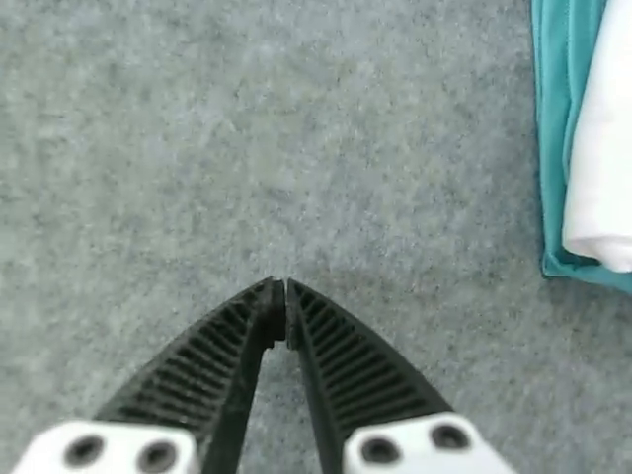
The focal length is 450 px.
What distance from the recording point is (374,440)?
7.5cm

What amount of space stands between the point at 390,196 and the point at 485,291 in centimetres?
4.5

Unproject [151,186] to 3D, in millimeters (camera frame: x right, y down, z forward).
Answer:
(-47, -14, 135)

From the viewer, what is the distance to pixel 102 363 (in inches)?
5.07

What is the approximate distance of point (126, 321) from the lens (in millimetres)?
131

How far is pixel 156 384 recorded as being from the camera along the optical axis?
0.09 meters

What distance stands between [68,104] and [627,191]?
157 millimetres

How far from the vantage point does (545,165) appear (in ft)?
0.48

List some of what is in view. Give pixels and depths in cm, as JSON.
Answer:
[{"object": "folded teal shirt", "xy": [558, 129], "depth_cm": 14.6}]

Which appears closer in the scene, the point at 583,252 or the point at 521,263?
the point at 583,252

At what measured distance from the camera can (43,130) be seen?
0.434 ft

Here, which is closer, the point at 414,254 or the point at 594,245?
the point at 594,245

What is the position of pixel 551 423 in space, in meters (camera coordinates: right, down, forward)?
(0.079, 0.063, 0.147)

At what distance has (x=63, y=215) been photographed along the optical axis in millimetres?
131

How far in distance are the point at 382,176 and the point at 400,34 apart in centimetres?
4.9

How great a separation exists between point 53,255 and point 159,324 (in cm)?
3.6

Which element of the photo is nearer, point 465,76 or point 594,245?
point 594,245

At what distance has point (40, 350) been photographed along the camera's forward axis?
0.13 m
